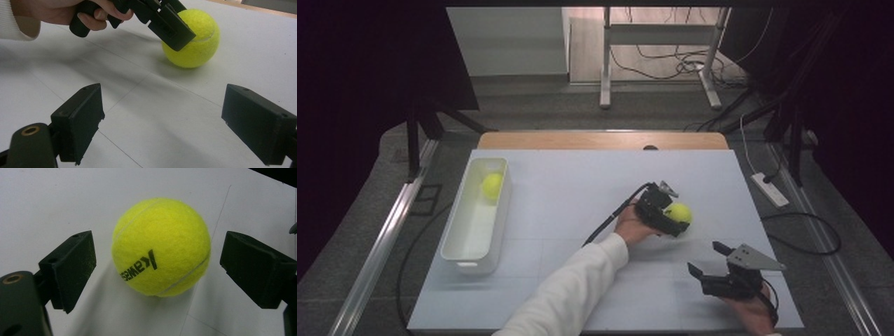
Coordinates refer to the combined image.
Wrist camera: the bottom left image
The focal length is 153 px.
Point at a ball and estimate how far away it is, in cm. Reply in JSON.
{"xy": [161, 247], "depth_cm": 7.6}
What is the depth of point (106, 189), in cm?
16.8
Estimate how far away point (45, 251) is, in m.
0.124
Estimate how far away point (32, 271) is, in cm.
11.6
